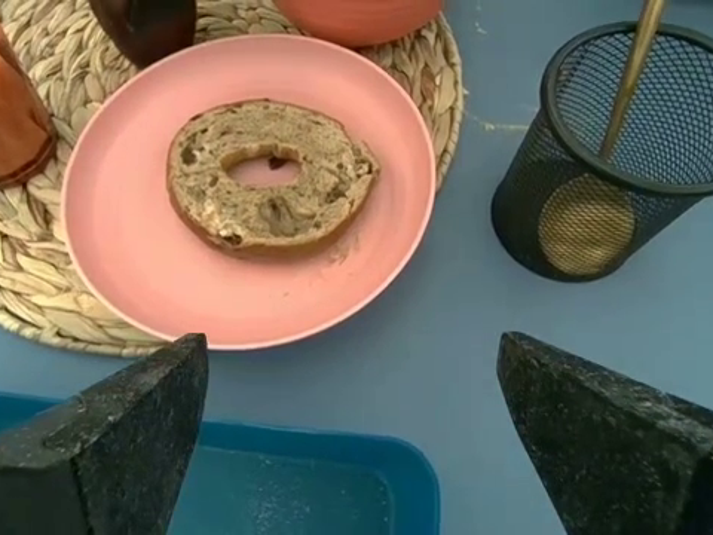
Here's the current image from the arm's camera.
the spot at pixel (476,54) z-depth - 34.1 centimetres
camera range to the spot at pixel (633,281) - 27.6 centimetres
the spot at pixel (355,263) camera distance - 25.0 centimetres
